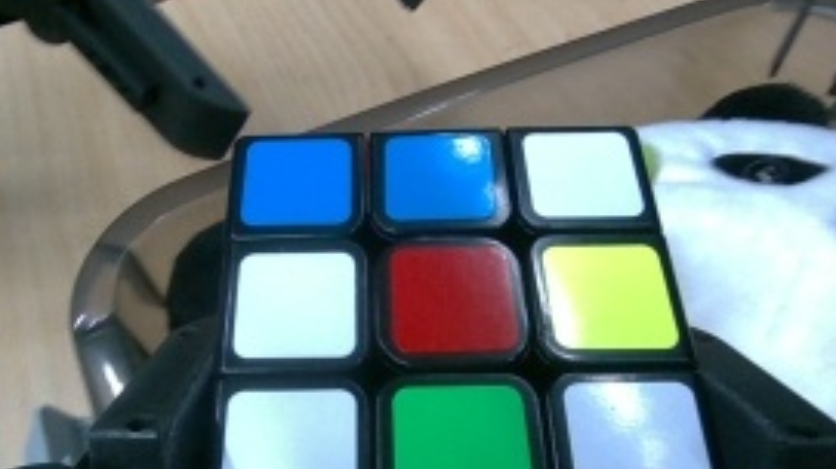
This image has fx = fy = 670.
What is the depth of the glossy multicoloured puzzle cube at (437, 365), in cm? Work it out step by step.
Actual size ~ 5.8 cm
Edge pixels: (224, 372), (693, 357)
Size in pixels = sqrt((693 - 224)**2 + (372 - 357)**2) = 469 px
Depth = focal length * actual size / size in pixels = 670 * 5.8 / 469 = 8.3 cm
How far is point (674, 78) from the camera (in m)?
0.206
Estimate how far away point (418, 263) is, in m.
0.090
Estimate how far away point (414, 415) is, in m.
0.080
